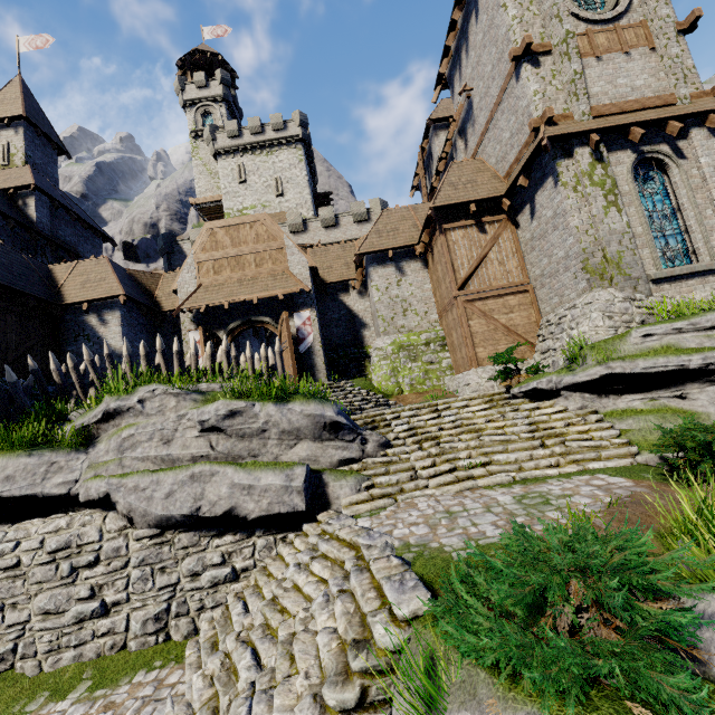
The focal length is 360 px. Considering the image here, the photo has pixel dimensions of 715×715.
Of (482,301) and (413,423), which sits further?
(482,301)

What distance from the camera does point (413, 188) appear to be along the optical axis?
1102 inches

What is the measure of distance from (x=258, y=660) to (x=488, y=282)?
43.7ft

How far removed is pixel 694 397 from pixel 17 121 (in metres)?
40.6

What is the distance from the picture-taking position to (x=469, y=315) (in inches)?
546

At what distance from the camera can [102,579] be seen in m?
7.33

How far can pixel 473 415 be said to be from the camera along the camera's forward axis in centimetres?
1070

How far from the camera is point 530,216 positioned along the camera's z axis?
44.4 feet

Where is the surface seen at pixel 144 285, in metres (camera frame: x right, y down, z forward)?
(-12.31, -4.17, 20.67)

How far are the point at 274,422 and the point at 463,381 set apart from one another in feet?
25.3

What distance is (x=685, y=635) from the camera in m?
2.55

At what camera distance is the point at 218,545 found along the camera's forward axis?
7.87m

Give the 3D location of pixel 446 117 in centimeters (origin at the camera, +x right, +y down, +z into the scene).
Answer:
(533, -1439, 2147)

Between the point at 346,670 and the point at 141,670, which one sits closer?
the point at 346,670

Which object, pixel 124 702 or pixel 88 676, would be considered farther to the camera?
pixel 88 676

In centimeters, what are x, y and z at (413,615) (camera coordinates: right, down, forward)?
(58, 265, 368)

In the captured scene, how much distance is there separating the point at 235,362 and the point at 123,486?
16.9 ft

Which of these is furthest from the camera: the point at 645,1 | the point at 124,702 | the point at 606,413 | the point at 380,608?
the point at 645,1

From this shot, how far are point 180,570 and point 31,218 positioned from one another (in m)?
24.0

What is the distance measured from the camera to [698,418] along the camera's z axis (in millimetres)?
8508

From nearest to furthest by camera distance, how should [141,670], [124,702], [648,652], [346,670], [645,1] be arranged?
[648,652] < [346,670] < [124,702] < [141,670] < [645,1]

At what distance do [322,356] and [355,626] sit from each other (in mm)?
12968

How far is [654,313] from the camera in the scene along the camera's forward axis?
10359 mm
